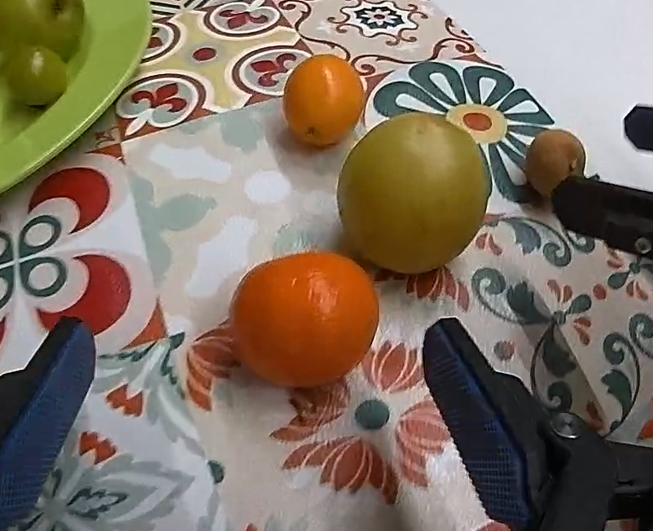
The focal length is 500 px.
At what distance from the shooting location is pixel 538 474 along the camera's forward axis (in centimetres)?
7.3

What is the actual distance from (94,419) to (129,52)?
153 mm

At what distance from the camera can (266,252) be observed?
0.170 m

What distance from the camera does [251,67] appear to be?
220 millimetres

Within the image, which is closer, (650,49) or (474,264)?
(474,264)

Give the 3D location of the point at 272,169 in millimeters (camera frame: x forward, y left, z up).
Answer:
(189, 21, 37)

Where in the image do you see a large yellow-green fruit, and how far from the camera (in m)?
[414,194], 0.138 m

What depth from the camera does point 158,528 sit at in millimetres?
122

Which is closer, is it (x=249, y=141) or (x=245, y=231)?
(x=245, y=231)

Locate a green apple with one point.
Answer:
(38,13)

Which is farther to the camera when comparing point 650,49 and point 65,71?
point 650,49

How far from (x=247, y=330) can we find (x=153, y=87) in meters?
0.143

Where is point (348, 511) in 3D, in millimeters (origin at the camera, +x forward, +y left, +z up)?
(130, -8, -70)

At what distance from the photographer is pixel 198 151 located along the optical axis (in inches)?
7.51

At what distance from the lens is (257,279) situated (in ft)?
0.415

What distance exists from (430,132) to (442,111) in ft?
0.264

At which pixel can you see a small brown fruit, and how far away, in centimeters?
(554,158), 17.4 centimeters

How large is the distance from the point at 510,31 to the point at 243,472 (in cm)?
26.3

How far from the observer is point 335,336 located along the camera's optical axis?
4.87 inches

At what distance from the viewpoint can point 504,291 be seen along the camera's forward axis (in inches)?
6.64
